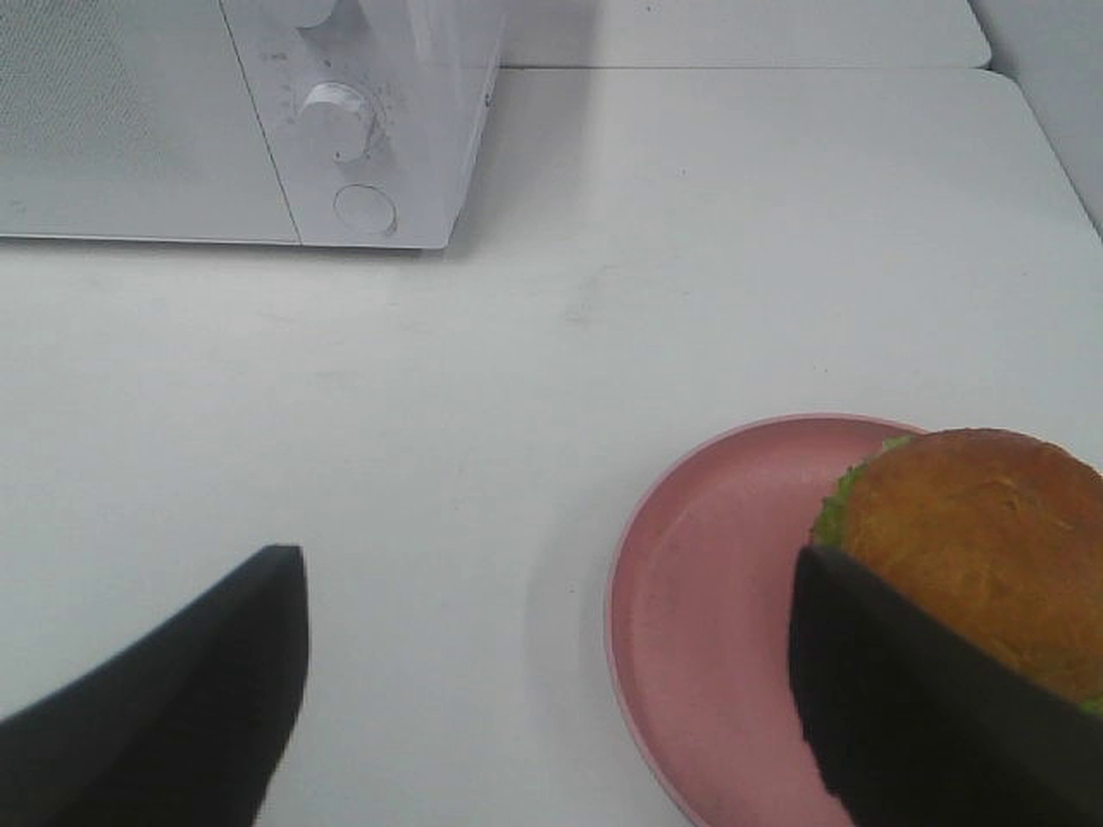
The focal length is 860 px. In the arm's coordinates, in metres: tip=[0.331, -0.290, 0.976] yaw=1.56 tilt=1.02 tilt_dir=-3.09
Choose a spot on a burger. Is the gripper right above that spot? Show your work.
Burger: pixel (981, 541)
Going straight down, the gripper lands: below the picture
Error right in the picture: about 0.127 m
Error up in the picture: about 0.079 m
Picture right, in the arm's axes = (cos(yaw), sin(yaw)) = (cos(1.56), sin(1.56)) = (0.011, 1.000)
Picture up, in the arm's axes = (-sin(yaw), cos(yaw)) = (-1.000, 0.011)
Move = error right * picture right + error up * picture up = 0.127 * (0.011, 1.000) + 0.079 * (-1.000, 0.011) = (-0.078, 0.128) m
New position = tip + move = (0.331, -0.290) + (-0.078, 0.128) = (0.253, -0.162) m
Length of the move = sqrt((-0.078)^2 + 0.128^2) = 0.150 m
Lined up (within 0.02 m)? 0.150 >= 0.02, so no
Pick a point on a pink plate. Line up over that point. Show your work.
Pink plate: pixel (716, 603)
Going straight down, the gripper lands: below the picture
Error right in the picture: about 0.052 m
Error up in the picture: about 0.102 m
Picture right, in the arm's axes = (cos(yaw), sin(yaw)) = (cos(1.56), sin(1.56)) = (0.011, 1.000)
Picture up, in the arm's axes = (-sin(yaw), cos(yaw)) = (-1.000, 0.011)
Move = error right * picture right + error up * picture up = 0.052 * (0.011, 1.000) + 0.102 * (-1.000, 0.011) = (-0.101, 0.053) m
New position = tip + move = (0.331, -0.290) + (-0.101, 0.053) = (0.230, -0.237) m
Length of the move = sqrt((-0.101)^2 + 0.053^2) = 0.114 m
Lined up already (within 0.02 m)? 0.114 >= 0.02, so no
